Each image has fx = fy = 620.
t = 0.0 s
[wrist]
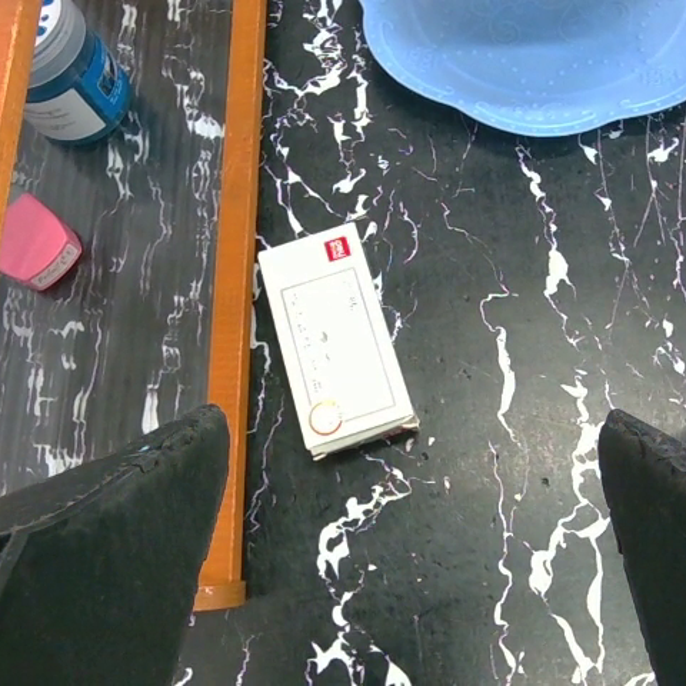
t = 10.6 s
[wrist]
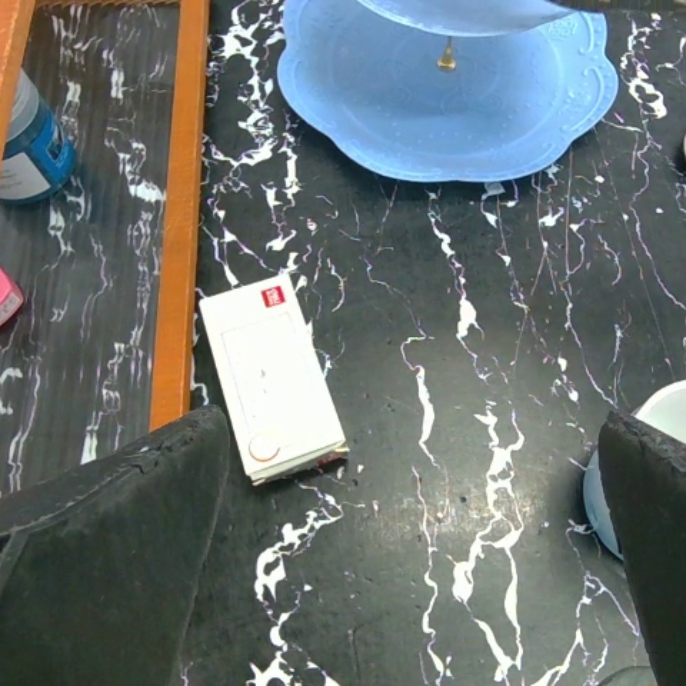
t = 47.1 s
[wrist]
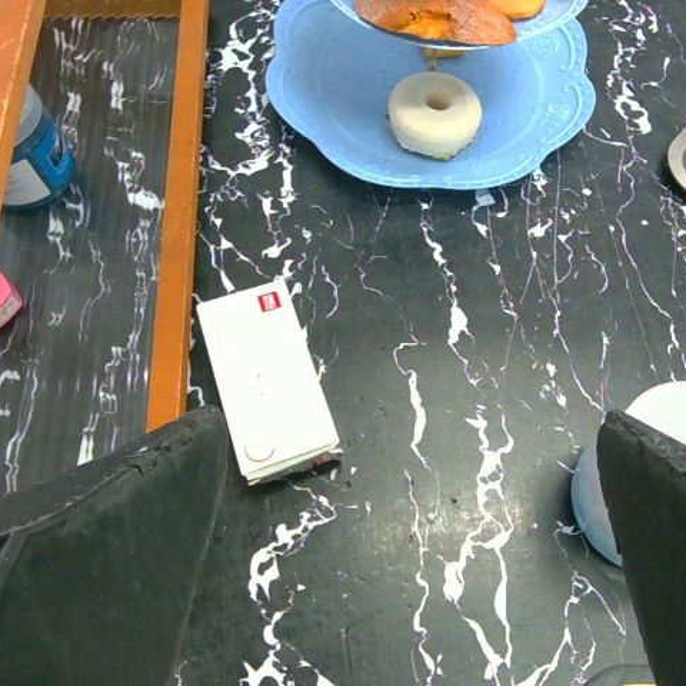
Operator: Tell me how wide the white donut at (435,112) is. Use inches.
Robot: 2.8 inches
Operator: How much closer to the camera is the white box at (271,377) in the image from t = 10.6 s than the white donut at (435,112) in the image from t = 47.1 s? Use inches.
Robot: 4.0 inches
